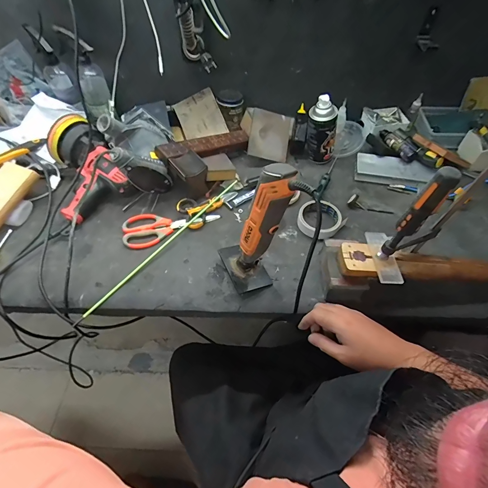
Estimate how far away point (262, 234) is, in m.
0.44
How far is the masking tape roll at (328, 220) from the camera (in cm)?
63.1
